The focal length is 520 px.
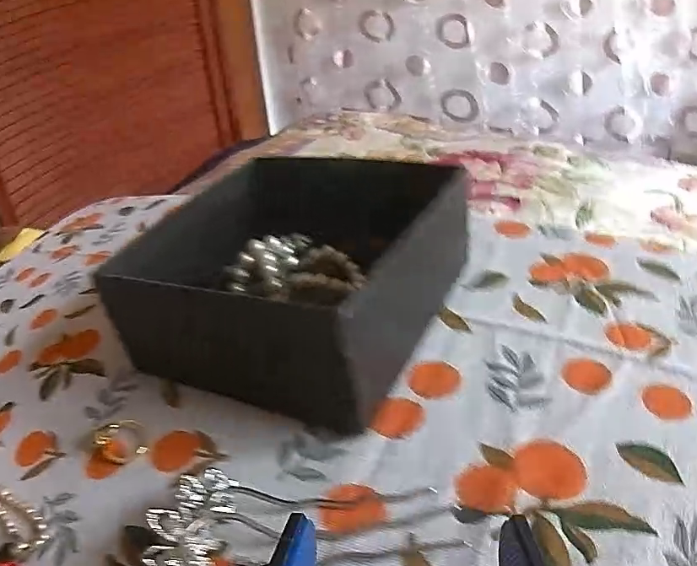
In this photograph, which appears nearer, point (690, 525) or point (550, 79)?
point (690, 525)

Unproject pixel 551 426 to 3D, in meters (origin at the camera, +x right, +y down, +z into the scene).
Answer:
(0.074, 0.050, 0.173)

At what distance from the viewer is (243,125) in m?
1.482

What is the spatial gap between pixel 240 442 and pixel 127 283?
0.255ft

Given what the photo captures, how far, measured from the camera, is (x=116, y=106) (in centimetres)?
104.6

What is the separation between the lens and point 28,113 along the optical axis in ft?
2.746

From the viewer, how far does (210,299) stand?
0.174 meters

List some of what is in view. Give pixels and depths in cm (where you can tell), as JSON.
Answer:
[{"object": "silver hair comb", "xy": [191, 533], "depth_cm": 15.6}, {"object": "orange-print cloth", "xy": [664, 423], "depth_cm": 16.5}, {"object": "black box", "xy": [242, 347], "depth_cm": 18.1}, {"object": "gold ring", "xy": [116, 440]}]

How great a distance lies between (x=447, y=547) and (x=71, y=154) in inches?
42.58

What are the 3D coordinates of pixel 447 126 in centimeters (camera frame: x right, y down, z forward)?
(26.7, -45.4, 142.5)

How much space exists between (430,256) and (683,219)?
92.5 centimetres

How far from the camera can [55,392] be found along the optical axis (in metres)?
0.235

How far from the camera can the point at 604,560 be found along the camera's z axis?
125 millimetres

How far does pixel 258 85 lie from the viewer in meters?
2.268

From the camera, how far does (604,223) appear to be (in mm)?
879

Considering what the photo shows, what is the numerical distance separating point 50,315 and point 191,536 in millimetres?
218

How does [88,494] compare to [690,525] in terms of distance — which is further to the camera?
[88,494]

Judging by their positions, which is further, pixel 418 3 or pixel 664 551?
pixel 418 3
